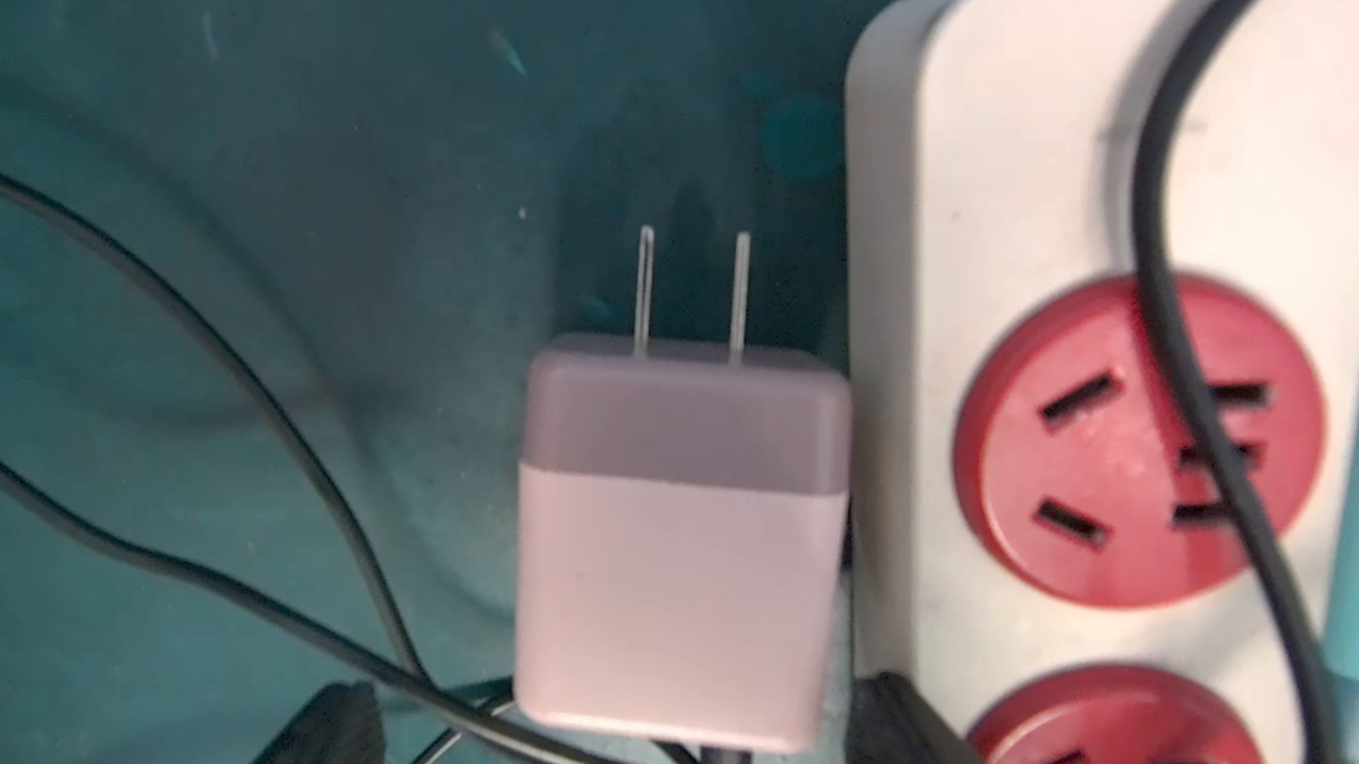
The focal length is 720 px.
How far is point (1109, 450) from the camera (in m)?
0.08
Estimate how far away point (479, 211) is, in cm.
11.1
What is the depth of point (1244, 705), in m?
0.09
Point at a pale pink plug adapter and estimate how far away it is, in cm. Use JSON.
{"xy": [682, 442], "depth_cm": 8.3}
